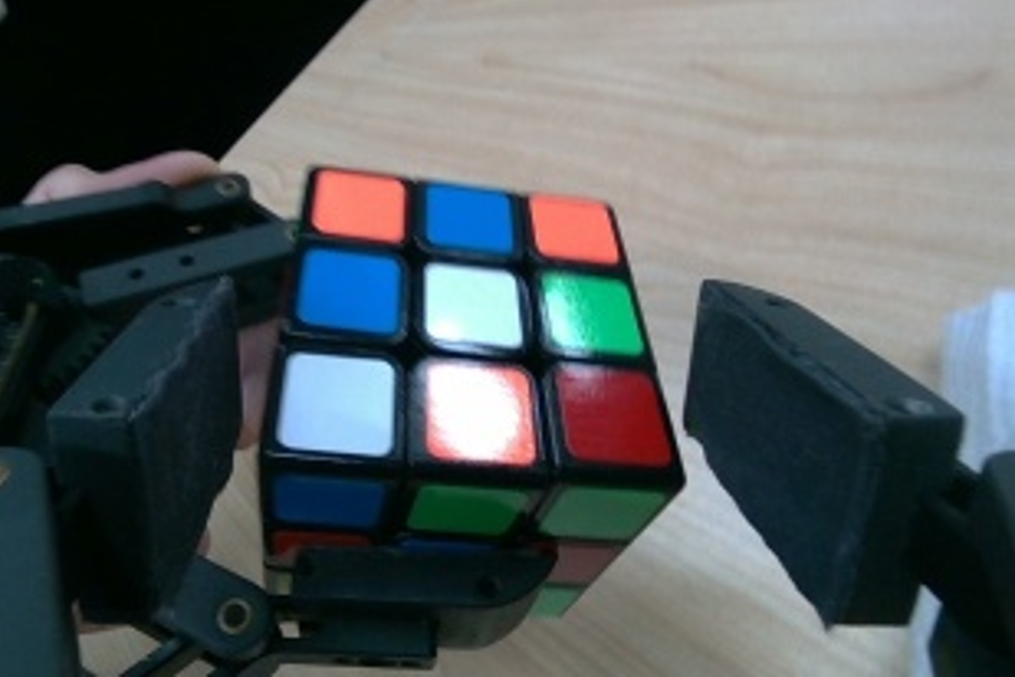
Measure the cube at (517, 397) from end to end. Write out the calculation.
Physical size ≈ 5.3 cm
Edge pixels: (275, 356), (667, 423)
Size in the image = √((667 - 275)² + (423 - 356)²) = 398 px
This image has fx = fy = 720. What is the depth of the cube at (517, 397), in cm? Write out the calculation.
Distance from the camera = focal length · physical size / size in the image = 720 · 5.3 / 398 = 9.6 cm
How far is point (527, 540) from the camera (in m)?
0.107
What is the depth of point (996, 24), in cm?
22.2
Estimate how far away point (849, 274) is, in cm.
19.8
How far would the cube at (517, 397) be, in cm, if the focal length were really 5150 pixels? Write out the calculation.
Distance from the camera = focal length · physical size / size in the image = 5150 · 5.3 / 398 = 68.6 cm
